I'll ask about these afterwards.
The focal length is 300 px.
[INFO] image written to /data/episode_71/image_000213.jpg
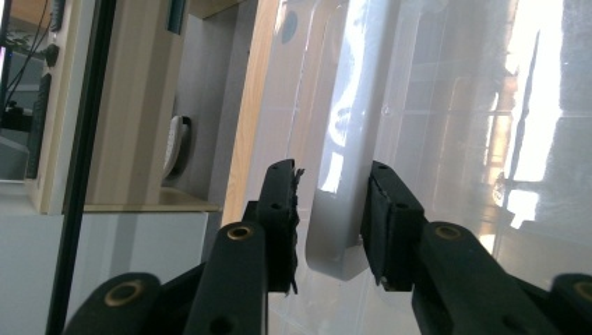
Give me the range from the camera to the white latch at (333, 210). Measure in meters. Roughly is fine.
0.10
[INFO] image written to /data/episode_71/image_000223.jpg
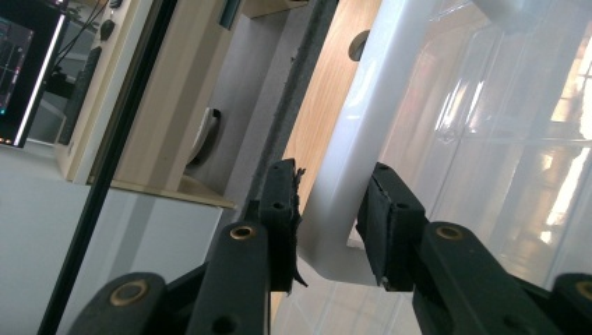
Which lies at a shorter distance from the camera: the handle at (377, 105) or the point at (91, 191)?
handle at (377, 105)
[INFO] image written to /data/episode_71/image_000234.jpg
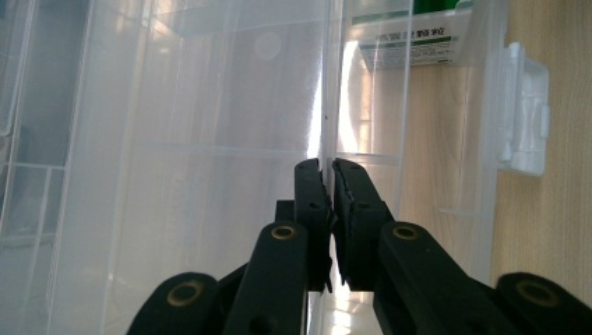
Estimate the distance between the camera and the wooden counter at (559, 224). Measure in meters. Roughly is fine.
0.22
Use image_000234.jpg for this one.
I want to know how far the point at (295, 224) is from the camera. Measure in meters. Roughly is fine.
0.08
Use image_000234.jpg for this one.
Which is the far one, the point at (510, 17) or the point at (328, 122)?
point at (510, 17)
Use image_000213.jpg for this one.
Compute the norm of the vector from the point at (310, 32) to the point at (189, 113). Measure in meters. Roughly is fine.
1.55
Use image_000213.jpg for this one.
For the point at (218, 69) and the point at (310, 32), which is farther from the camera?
point at (218, 69)
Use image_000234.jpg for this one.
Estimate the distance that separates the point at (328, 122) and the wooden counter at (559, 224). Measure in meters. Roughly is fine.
0.21
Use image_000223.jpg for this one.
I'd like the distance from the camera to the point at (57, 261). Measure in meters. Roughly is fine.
1.13
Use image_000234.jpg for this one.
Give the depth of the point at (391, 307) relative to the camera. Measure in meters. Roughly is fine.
0.07
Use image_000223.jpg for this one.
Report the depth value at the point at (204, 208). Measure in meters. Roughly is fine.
1.46
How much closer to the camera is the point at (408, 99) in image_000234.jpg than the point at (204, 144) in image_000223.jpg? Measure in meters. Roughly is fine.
1.68
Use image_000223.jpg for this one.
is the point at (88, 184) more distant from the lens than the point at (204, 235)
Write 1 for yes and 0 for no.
0
